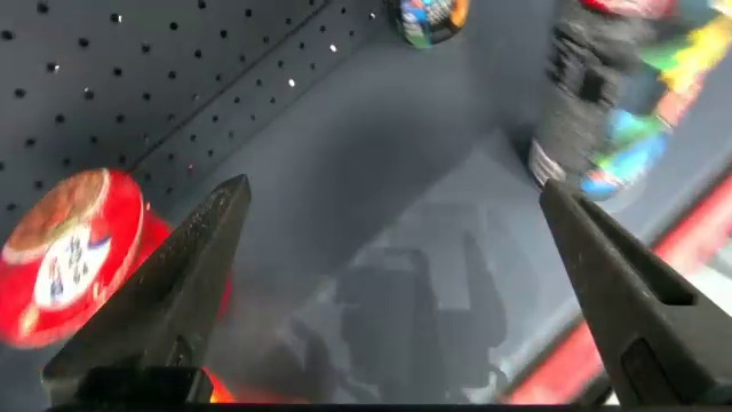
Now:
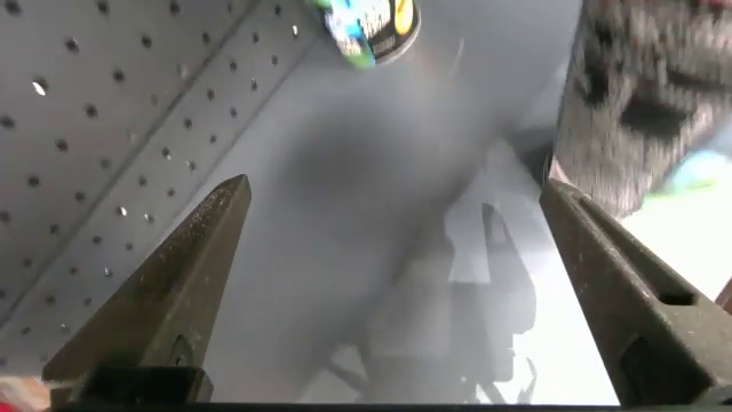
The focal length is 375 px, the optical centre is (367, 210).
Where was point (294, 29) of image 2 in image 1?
[371, 14]
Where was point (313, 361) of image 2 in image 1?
[349, 246]
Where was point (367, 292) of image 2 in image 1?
[399, 202]
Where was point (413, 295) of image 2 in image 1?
[434, 207]
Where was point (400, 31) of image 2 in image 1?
[455, 23]
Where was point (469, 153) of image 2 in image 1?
[492, 116]
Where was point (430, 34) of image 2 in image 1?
[475, 32]
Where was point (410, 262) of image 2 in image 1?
[435, 185]
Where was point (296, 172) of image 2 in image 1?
[355, 116]
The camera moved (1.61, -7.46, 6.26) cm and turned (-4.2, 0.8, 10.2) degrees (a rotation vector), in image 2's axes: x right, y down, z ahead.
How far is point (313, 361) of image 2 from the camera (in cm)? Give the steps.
In image 1: (349, 246)
Lens distortion: small
Corrected for the turn = (349, 246) rotated by (4.2, -0.8, -10.2) degrees = (348, 222)
Shift in y = 222 − 361 = -139 px
Pixels from centre = 222 − 210 = 12 px
Depth = (focal length × move down − pixels from centre × move ahead) / shift = (375 × (-7.46) − 12 × 6.26) / (-139) = (-2797.5 − 75.12) / (-139) = -2872.62 / (-139) = 20.7 cm
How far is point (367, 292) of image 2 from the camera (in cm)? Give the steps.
In image 1: (399, 202)
Lens distortion: small
Corrected for the turn = (399, 202) rotated by (4.2, -0.8, -10.2) degrees = (390, 169)
Shift in y = 169 − 292 = -123 px
Pixels from centre = 169 − 210 = -41 px
Depth = (focal length × move down − pixels from centre × move ahead) / shift = (375 × (-7.46) − (-41) × 6.26) / (-123) = (-2797.5 − (-256.66)) / (-123) = -2540.84 / (-123) = 20.7 cm
